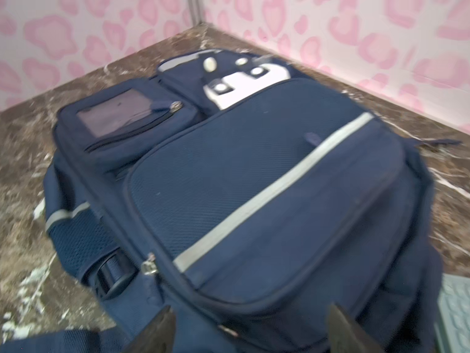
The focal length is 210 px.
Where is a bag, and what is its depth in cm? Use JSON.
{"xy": [266, 214], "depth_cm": 14.8}
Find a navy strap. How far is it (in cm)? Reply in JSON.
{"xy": [68, 345], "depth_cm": 19.5}
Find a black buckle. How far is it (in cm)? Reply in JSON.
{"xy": [115, 273], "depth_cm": 18.5}
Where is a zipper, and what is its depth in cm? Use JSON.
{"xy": [176, 105], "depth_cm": 23.7}
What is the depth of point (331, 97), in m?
0.240
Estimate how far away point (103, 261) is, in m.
0.196
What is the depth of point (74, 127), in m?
0.229
